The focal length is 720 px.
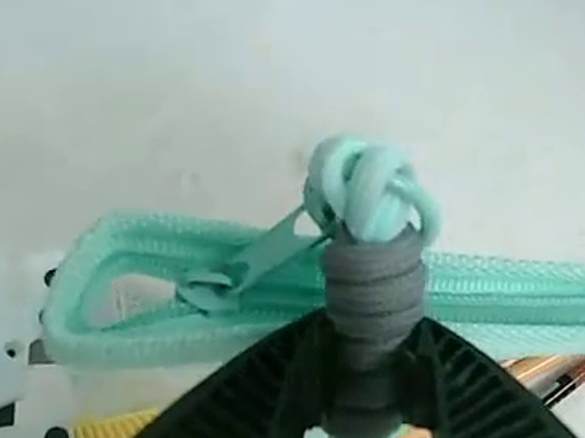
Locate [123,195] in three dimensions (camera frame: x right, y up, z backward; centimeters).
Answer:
(-8.9, 1.2, -40.1)

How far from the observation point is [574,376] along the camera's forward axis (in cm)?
38.0

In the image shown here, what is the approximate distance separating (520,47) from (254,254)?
0.37 meters

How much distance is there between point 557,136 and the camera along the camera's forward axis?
0.44m

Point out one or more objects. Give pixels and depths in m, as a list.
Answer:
- zip (504,291): 0.154 m

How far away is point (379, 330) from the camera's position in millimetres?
125

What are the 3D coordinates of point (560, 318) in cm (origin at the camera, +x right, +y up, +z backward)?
(6.0, -2.3, -15.6)

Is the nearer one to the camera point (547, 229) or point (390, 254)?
point (390, 254)

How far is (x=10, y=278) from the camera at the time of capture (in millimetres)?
381

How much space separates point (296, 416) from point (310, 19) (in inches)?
14.84

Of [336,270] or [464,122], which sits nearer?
[336,270]

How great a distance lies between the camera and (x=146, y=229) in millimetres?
158

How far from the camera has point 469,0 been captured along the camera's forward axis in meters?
0.47

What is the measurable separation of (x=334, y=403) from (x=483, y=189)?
31.5 centimetres

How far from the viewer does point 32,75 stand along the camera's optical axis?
425 mm

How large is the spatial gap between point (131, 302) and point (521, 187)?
23.2 cm

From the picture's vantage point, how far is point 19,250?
0.39 meters
